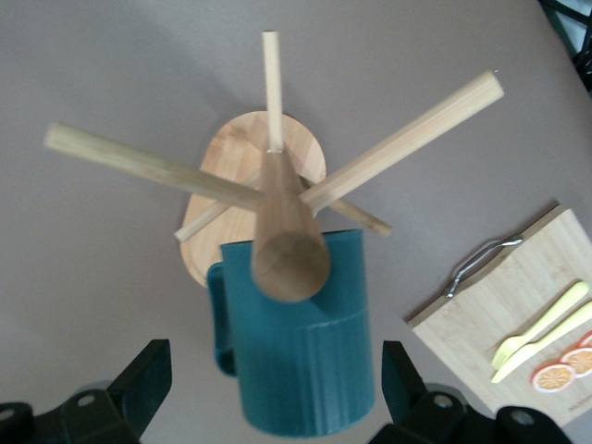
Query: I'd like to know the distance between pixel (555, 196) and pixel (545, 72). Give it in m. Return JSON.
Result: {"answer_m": 0.147}
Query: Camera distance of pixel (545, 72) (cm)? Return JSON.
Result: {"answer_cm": 38.2}
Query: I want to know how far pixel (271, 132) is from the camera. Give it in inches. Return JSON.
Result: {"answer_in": 9.6}
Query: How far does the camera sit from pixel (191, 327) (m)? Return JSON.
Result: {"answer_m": 0.449}
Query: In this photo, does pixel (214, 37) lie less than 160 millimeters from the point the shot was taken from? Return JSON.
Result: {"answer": false}
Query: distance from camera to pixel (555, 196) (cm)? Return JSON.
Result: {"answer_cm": 43.3}
